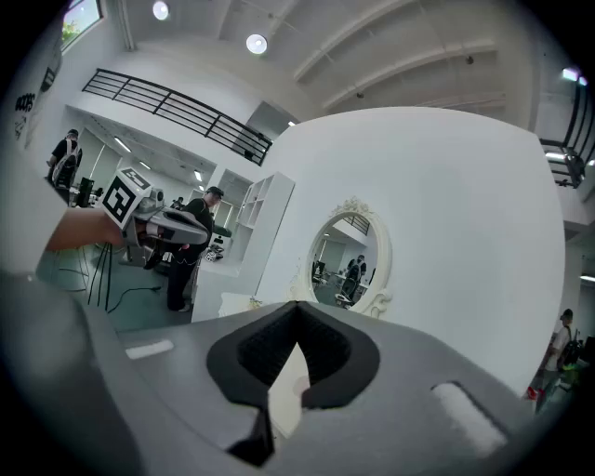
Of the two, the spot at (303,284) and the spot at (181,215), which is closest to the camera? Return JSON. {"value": "spot at (181,215)"}
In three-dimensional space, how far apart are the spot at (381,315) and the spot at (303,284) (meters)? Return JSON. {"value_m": 0.188}
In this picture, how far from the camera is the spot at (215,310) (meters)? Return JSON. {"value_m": 0.501}
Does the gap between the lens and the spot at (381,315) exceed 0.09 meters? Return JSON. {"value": true}
